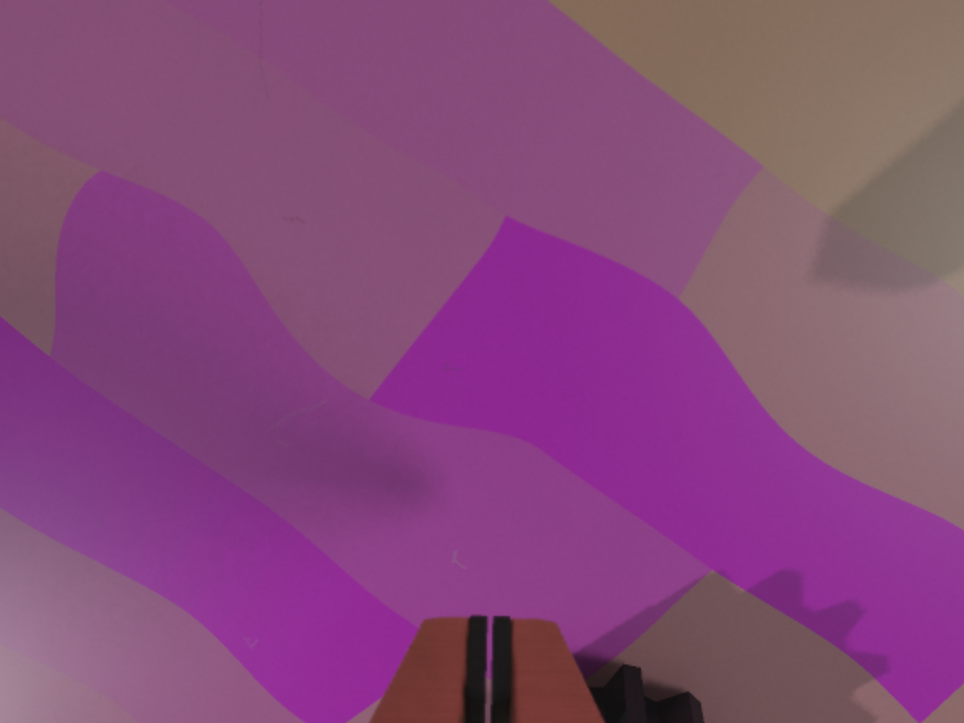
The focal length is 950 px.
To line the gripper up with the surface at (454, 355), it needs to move 0.6 cm to the left.
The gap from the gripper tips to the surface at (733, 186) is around 6.7 cm.
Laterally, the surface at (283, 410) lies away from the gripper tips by 3.2 cm to the left.
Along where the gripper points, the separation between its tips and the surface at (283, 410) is 3.4 cm.
